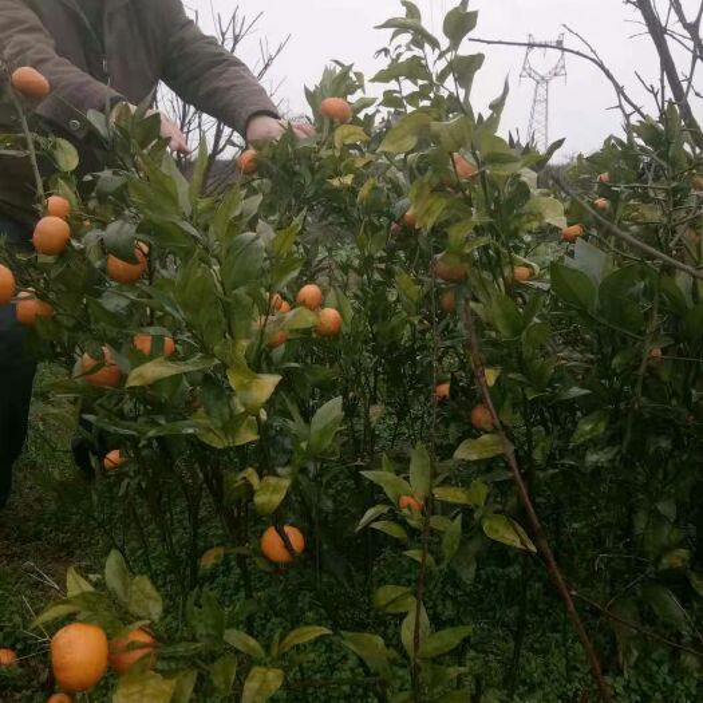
Operator: At what distance from the camera does the orange citrus fruit located at (79, 656) appear?
Robot: Roughly 0.932 meters.
Operator: Give me the difference in range between the point at (66, 319) and the point at (245, 252), the first being farther.
Robot: Roughly 0.261 meters.
Operator: What depth does the camera see the point at (311, 443) at?
Robot: Roughly 1.138 meters.
Operator: From the camera, how far is the green leaf located at (166, 370)?
Robot: Roughly 1.001 meters.
Operator: How far from the camera would you say the point at (585, 488) is?
Robot: Roughly 1.331 meters.
